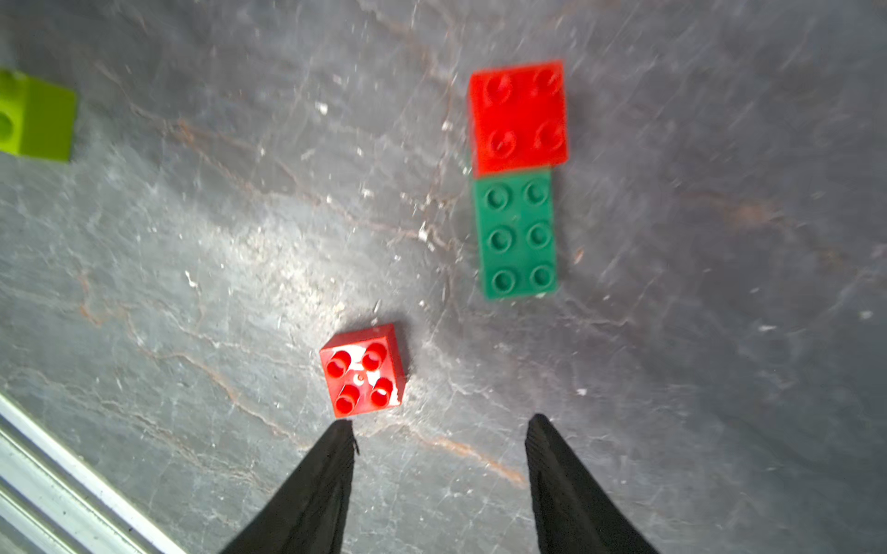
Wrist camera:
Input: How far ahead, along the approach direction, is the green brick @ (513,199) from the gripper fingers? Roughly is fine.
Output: 6 cm
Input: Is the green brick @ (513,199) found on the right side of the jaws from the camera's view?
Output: yes
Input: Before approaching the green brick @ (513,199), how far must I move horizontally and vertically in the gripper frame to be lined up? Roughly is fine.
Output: right 3 cm and up 5 cm
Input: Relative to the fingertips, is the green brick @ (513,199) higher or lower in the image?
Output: higher
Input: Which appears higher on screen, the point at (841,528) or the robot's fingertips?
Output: the robot's fingertips
